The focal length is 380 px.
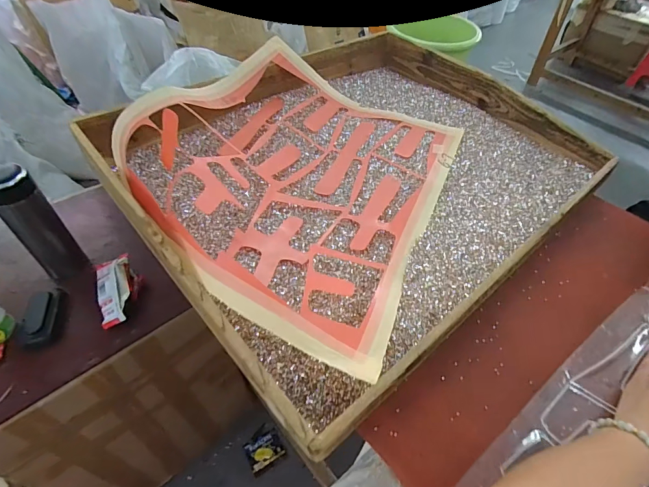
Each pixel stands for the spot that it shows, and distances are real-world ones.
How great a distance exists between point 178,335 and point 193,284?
355mm

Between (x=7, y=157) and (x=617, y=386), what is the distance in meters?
1.688

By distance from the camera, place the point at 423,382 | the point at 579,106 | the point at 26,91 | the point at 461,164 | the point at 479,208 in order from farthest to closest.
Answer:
the point at 579,106, the point at 26,91, the point at 461,164, the point at 479,208, the point at 423,382

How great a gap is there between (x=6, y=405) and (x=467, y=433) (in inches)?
25.24

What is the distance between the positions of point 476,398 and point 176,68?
1.041 m

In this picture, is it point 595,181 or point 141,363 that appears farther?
point 141,363

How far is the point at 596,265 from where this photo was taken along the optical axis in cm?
52.9

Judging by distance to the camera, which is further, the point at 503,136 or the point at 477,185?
the point at 503,136

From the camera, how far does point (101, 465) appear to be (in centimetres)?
80.8

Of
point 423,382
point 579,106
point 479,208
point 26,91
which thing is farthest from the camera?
point 579,106

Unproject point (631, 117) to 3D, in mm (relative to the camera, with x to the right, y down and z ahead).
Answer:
(1709, -702, 1941)

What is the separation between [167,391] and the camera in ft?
2.556

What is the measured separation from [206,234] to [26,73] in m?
1.496

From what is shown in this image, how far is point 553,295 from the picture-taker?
19.74 inches

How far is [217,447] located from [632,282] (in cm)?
96.8

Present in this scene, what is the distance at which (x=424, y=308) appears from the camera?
1.507 ft

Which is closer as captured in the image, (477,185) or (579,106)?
(477,185)

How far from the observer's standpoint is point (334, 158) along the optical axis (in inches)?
25.91

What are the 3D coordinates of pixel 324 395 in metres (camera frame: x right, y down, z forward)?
(0.001, 0.160, 0.398)

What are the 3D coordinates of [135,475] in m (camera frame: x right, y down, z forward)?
(-0.421, 0.523, 0.891)

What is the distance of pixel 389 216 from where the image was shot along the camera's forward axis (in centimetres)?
56.9

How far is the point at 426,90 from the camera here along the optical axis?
2.687 ft

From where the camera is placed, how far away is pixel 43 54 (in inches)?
76.74
